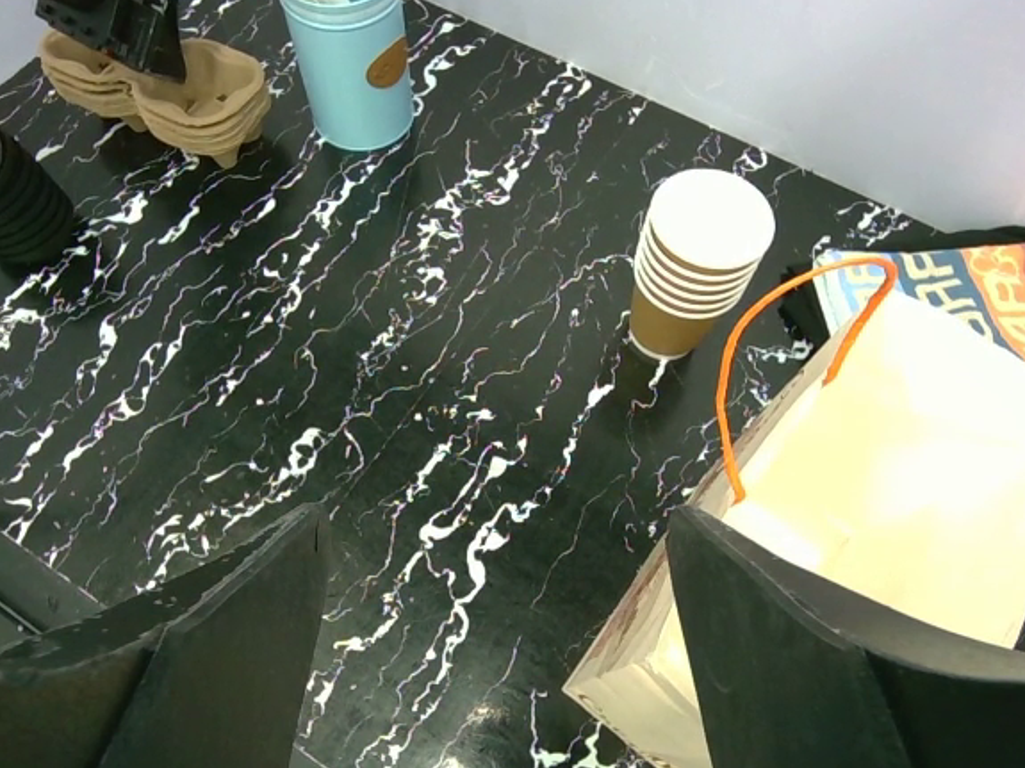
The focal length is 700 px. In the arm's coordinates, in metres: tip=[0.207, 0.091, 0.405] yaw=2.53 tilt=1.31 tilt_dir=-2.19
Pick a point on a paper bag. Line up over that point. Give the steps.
Paper bag: pixel (904, 473)
Spot straight below the gripper: (489, 685)
Error right in the picture: about 0.182 m
Error up in the picture: about 0.066 m
Picture right, in the arm's axes = (cos(yaw), sin(yaw)) = (cos(2.53), sin(2.53)) = (-0.819, 0.574)
Picture up, in the arm's axes = (-sin(yaw), cos(yaw)) = (-0.574, -0.819)
Move = error right * picture right + error up * picture up = 0.182 * (-0.819, 0.574) + 0.066 * (-0.574, -0.819) = (-0.187, 0.050) m
Target = tip + move = (0.207, 0.091) + (-0.187, 0.050) = (0.020, 0.141) m
Length of the move = sqrt((-0.187)^2 + 0.050^2) = 0.194 m
Already lined up (within 0.02 m)? 0.194 >= 0.02, so no
